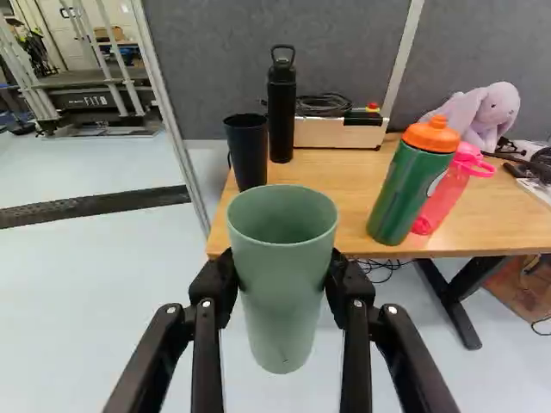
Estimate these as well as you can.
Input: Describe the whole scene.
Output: A gripper holds up a pale green cup in front of a desk in an indoor space with a light floor. Several drink containers, a soft toy and some electronic equipment with cables sit on the desk. Grey panels stand behind it, and a treadmill-like machine is visible in the background on the left.
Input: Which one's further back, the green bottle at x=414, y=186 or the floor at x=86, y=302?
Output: floor
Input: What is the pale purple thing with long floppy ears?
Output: It is a plush rabbit.
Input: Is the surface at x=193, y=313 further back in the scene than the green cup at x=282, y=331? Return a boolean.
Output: False
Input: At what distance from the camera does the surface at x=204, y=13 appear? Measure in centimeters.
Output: 61.2
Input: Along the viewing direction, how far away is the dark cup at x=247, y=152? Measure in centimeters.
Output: 41.5
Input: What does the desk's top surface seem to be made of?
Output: Wood or a wood-look laminate
